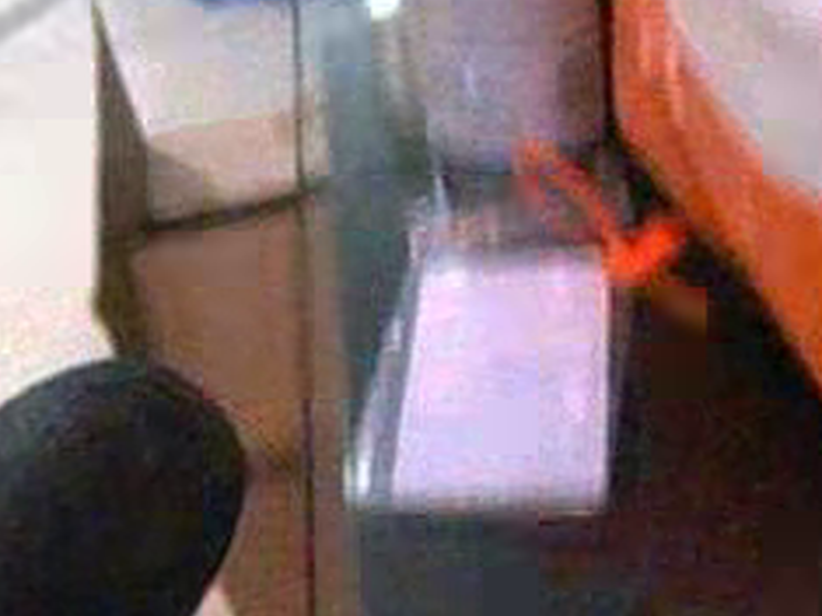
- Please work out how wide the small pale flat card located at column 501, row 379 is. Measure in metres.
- 0.054 metres
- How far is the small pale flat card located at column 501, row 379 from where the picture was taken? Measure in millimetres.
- 379 millimetres
